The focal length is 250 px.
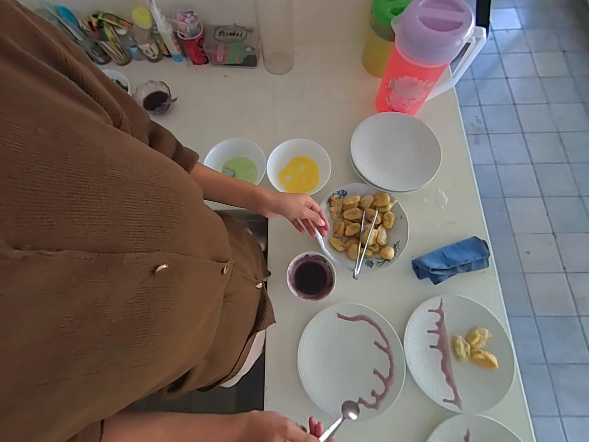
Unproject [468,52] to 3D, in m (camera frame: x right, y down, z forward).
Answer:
(0.370, -0.360, 0.532)

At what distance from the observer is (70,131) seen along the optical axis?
7.22 inches

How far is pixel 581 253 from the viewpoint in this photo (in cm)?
136.4

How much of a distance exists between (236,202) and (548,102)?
231.7cm

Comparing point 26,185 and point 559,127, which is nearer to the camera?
point 26,185

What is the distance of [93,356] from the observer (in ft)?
0.59

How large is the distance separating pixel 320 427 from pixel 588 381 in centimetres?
166.1

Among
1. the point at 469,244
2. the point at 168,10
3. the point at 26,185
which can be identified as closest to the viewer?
the point at 26,185

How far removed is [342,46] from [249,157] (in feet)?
1.48

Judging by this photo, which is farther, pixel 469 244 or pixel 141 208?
pixel 469 244

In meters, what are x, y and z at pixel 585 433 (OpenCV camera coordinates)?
(1.331, 0.972, 1.143)

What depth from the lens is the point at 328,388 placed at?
48.7 centimetres

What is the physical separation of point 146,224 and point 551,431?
1.85m

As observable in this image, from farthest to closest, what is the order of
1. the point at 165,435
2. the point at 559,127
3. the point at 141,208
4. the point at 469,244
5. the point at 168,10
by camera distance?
the point at 559,127 → the point at 168,10 → the point at 469,244 → the point at 165,435 → the point at 141,208

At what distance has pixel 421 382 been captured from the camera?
1.579 feet

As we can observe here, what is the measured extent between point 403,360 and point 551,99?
222.3cm

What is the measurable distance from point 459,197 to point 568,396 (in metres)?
1.38

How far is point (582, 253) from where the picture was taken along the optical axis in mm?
1363

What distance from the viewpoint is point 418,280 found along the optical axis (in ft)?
1.79

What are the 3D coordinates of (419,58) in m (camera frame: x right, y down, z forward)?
(0.246, -0.319, 0.491)

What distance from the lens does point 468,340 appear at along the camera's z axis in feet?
1.65

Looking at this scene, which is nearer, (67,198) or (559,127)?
(67,198)

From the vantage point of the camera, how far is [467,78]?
1735 mm
